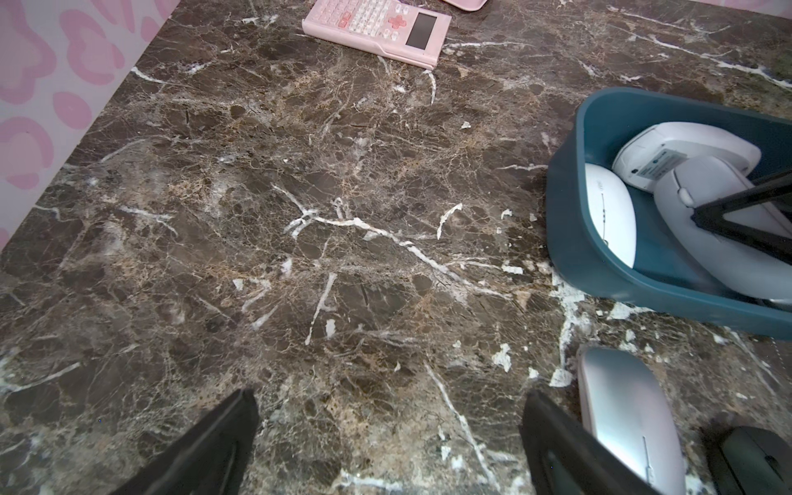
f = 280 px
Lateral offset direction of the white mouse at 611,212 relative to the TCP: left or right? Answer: right
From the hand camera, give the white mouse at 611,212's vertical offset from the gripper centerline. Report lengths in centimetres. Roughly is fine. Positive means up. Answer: 1
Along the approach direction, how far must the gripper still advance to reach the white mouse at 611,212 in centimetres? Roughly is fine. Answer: 15
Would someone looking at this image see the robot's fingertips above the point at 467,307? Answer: no
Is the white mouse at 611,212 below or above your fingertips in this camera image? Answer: above
